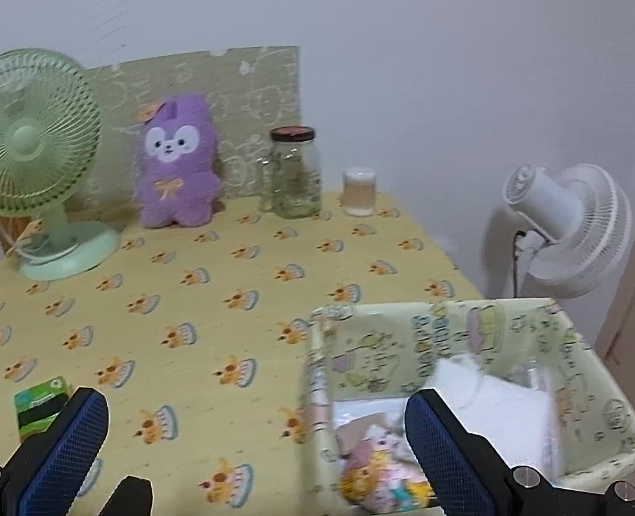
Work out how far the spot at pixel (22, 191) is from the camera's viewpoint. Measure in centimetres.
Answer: ~38.1 cm
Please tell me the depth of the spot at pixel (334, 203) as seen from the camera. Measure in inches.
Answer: ~27.9 in
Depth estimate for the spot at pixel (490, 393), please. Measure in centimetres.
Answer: ~21.1 cm
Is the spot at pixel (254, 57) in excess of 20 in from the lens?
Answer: Yep
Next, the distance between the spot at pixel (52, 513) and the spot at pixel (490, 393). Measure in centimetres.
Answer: ~22.3 cm
